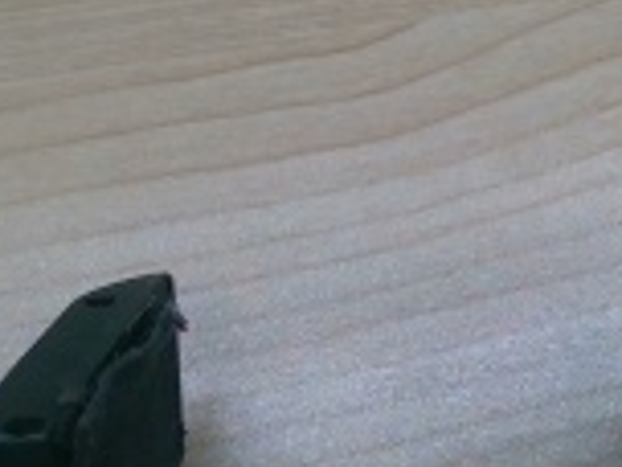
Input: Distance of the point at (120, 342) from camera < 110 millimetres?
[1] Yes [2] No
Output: [1]
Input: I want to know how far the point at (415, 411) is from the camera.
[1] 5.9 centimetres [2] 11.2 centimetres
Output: [2]
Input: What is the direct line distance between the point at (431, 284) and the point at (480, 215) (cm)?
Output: 1.4 centimetres.
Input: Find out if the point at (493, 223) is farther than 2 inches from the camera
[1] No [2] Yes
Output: [2]
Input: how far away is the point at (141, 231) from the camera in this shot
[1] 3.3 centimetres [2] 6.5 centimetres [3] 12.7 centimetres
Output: [3]
